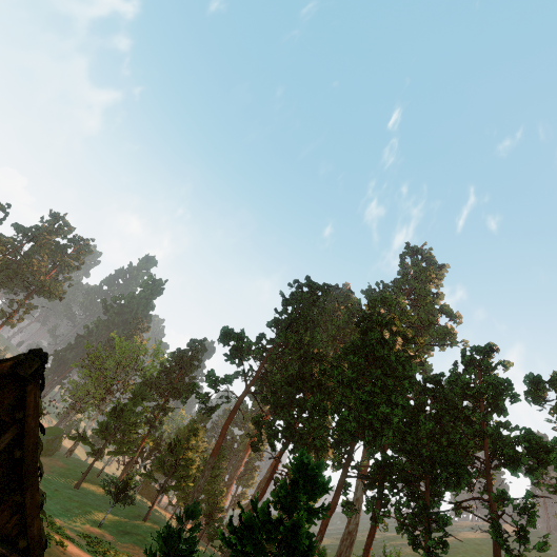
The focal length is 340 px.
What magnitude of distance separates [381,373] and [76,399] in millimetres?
60024

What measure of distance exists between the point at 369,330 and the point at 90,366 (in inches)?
2532

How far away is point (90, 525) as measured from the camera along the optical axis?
31198 mm

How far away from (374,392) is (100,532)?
93.9 ft

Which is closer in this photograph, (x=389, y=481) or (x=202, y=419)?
(x=389, y=481)

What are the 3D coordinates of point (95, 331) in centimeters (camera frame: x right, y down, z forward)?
(-4310, 1277, 7892)

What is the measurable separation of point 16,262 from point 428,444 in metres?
76.2

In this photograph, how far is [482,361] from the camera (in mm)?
38986

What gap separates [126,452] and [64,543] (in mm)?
22718

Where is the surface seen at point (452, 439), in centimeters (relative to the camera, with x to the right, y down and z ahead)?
(1638, 1531, 3165)

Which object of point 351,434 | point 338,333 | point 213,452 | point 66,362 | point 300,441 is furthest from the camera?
point 66,362

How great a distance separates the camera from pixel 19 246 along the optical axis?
67342 mm

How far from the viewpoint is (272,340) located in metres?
48.2

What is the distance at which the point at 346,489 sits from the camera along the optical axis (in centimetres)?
3060

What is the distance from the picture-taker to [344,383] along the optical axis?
3420cm

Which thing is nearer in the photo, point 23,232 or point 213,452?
point 213,452

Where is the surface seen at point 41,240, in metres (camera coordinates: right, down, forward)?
(-48.33, -7.42, 68.57)

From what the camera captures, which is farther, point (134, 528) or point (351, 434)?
point (134, 528)

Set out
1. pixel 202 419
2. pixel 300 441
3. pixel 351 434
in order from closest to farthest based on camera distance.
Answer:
pixel 351 434 → pixel 300 441 → pixel 202 419

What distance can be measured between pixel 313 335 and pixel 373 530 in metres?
21.4

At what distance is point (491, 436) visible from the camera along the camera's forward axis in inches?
1156

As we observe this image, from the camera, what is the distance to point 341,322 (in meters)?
58.0

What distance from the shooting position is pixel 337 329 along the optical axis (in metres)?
62.6
